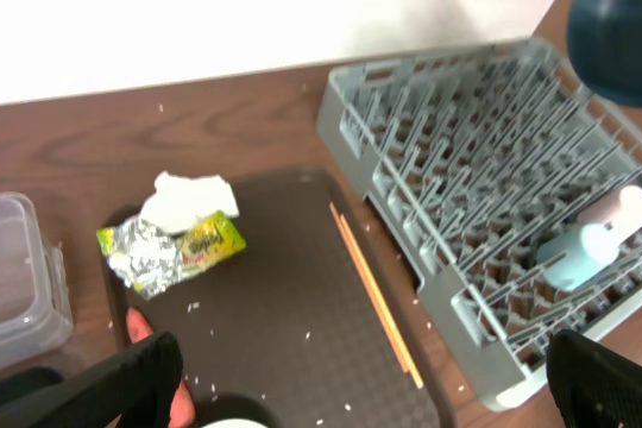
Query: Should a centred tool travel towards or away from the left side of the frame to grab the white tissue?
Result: towards
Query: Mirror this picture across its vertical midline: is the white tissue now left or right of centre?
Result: right
